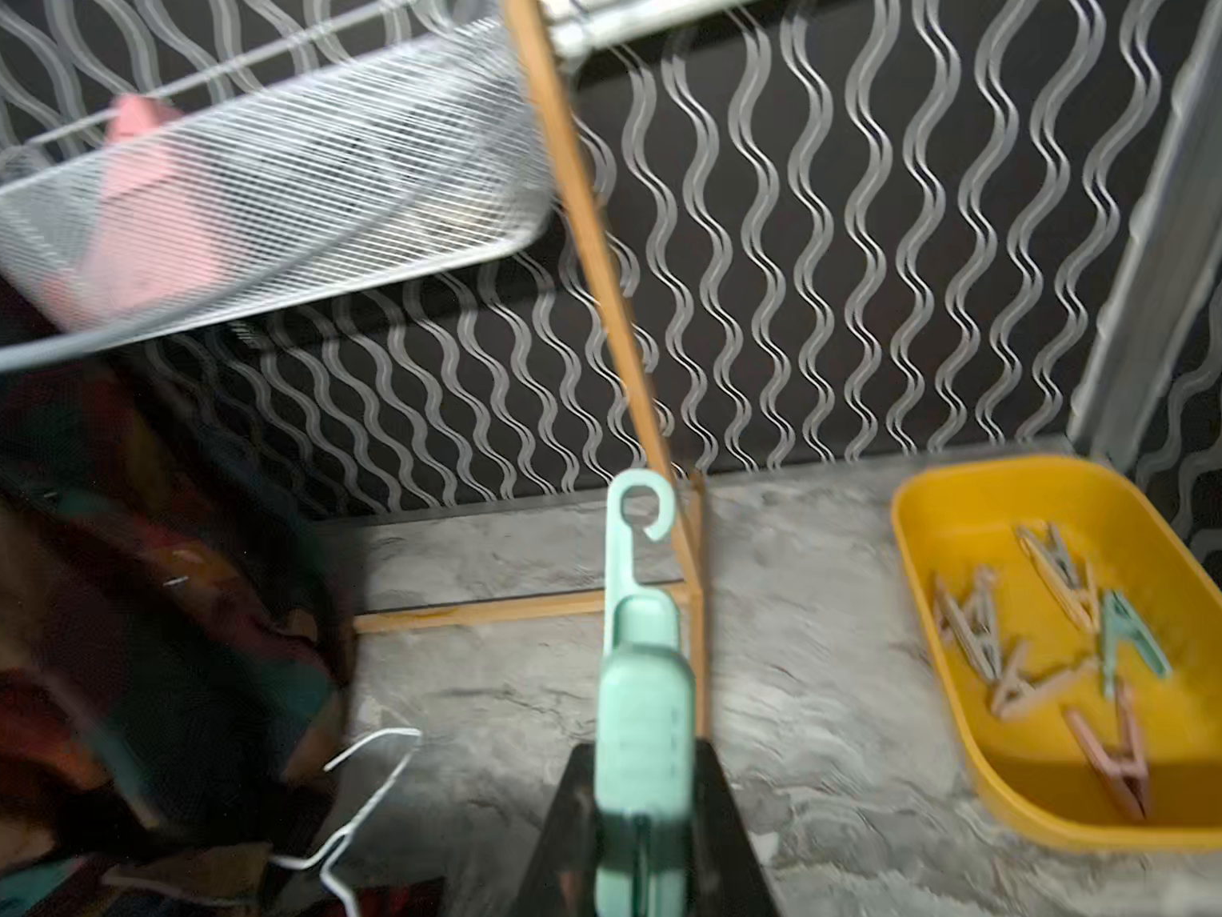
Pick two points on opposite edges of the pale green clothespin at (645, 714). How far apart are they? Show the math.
True span ~ 1.4 cm
Endpoints: (597, 713), (693, 716)
Span in pixels = sqrt((693 - 597)**2 + (716 - 713)**2) = 96 px
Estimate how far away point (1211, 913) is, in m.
0.281
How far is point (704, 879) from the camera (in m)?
0.066
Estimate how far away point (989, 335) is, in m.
0.480
